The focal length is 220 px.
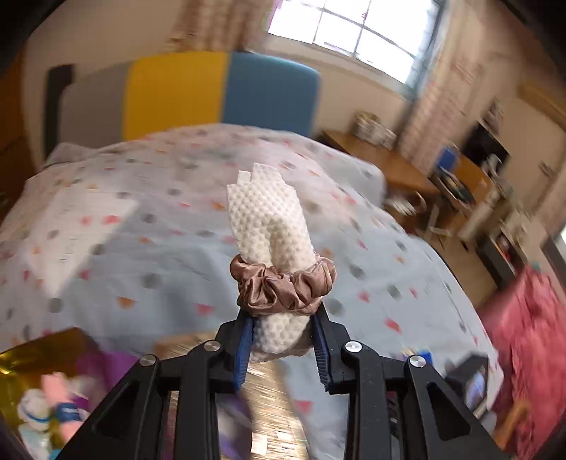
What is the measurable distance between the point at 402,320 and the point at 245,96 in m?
0.842

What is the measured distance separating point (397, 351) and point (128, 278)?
486 mm

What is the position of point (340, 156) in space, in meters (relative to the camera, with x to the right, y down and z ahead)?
(0.203, -0.310, 0.676)

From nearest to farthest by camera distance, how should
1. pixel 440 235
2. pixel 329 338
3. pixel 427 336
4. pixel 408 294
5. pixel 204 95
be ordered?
pixel 329 338
pixel 427 336
pixel 408 294
pixel 204 95
pixel 440 235

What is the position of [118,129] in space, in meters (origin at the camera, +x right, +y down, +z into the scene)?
(-0.616, -0.445, 0.559)

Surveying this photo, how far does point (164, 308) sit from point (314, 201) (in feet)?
1.180

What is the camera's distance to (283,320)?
0.097 m

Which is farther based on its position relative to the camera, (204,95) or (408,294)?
(204,95)

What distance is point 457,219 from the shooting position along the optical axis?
145.4cm

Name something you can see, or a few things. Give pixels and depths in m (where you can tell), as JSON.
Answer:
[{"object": "scrunchie-bound white cloth roll", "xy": [270, 230], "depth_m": 0.107}, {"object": "gold box", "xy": [32, 354]}]

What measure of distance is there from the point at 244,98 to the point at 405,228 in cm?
102.2

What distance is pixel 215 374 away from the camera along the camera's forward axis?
6.3 cm

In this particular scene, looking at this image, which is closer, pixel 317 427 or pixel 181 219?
pixel 317 427

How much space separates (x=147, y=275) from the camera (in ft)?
1.029

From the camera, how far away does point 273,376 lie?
0.175m

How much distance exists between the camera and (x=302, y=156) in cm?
62.7

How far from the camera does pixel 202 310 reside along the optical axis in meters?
0.303

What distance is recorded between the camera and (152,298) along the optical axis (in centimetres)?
29.1
